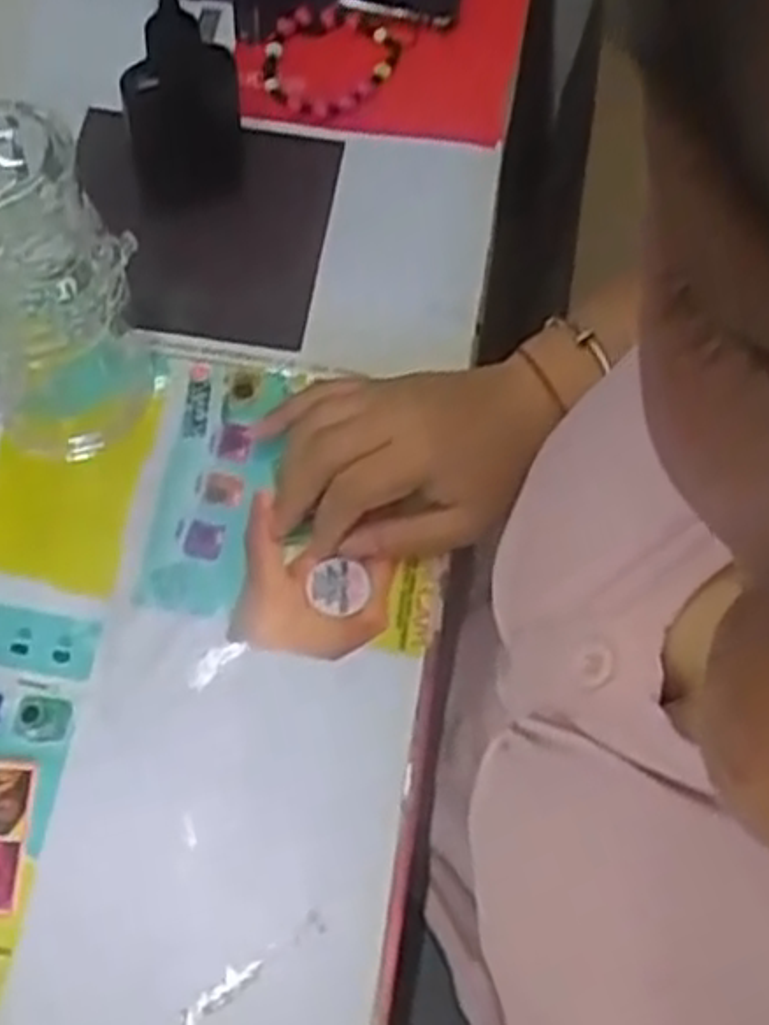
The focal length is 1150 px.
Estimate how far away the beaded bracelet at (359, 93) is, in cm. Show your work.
Opposite edges: (262, 59), (400, 58)
True size ≈ 7.7 cm
Size in the image = √((400 - 262)² + (59 - 58)²) = 138 px
Distance = focal length · true size / size in the image = 1150 · 7.7 / 138 = 64.2 cm
